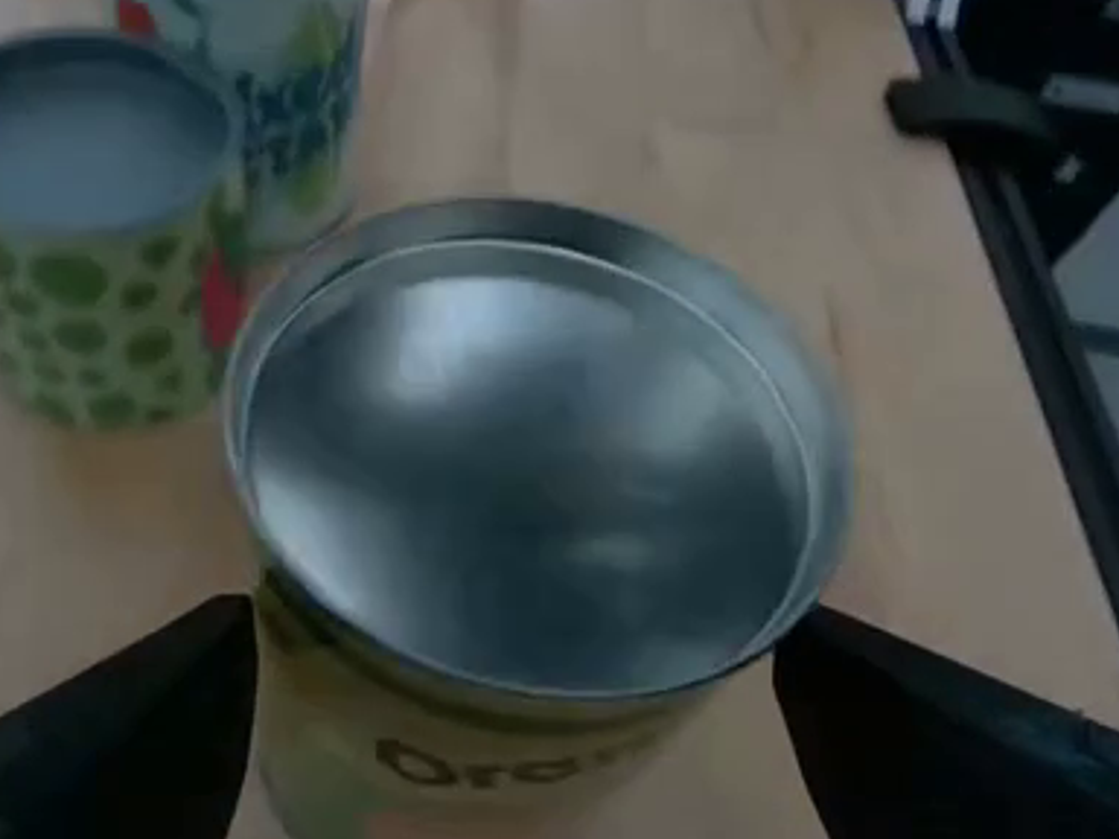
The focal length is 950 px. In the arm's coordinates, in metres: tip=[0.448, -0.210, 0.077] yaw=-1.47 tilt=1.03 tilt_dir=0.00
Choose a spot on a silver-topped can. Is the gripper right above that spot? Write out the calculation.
Silver-topped can: pixel (540, 432)
Going straight down, the gripper lands at: (539, 654)
Error right in the picture ~ -0.004 m
Error up in the picture ~ 0.016 m
Picture right, in the arm's axes = (cos(yaw), sin(yaw)) = (cos(-1.47), sin(-1.47)) = (0.101, -0.995)
Picture up, in the arm's axes = (-sin(yaw), cos(yaw)) = (0.995, 0.101)
Move = error right * picture right + error up * picture up = -0.004 * (0.101, -0.995) + 0.016 * (0.995, 0.101) = (0.016, 0.006) m
Target = tip + move = (0.448, -0.210) + (0.016, 0.006) = (0.464, -0.204) m
Length of the move = sqrt(0.016**2 + 0.006**2) = 0.017 m
Lined up (within 0.02 m)? 0.017 < 0.02, so yes
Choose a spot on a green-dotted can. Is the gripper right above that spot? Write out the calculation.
Green-dotted can: pixel (74, 129)
Going straight down, the gripper lands at: (539, 654)
Error right in the picture ~ -0.085 m
Error up in the picture ~ 0.121 m
Picture right, in the arm's axes = (cos(yaw), sin(yaw)) = (cos(-1.47), sin(-1.47)) = (0.101, -0.995)
Picture up, in the arm's axes = (-sin(yaw), cos(yaw)) = (0.995, 0.101)
Move = error right * picture right + error up * picture up = -0.085 * (0.101, -0.995) + 0.121 * (0.995, 0.101) = (0.112, 0.097) m
Target = tip + move = (0.448, -0.210) + (0.112, 0.097) = (0.560, -0.113) m
Length of the move = sqrt(0.112**2 + 0.097**2) = 0.148 m
Lined up (within 0.02 m)? 0.148 >= 0.02, so no
